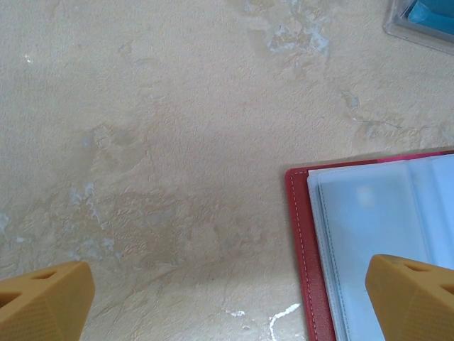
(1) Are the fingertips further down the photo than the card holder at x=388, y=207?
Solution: yes
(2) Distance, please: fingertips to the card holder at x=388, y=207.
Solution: roughly 11.4 cm
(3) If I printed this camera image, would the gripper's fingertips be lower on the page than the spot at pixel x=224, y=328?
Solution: no
